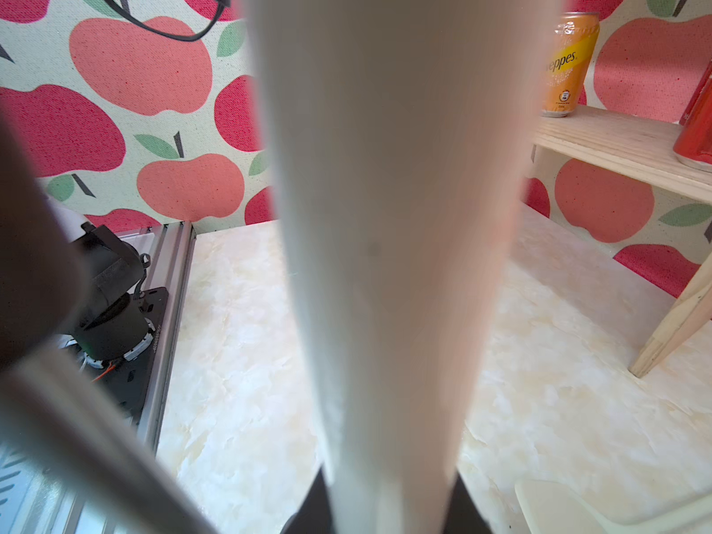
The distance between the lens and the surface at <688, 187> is 246 mm.
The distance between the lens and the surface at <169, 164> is 606 mm.
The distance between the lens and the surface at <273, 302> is 467 mm.
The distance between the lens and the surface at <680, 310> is 270 mm.
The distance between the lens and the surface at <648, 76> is 420 mm.
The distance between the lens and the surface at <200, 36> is 505 mm.
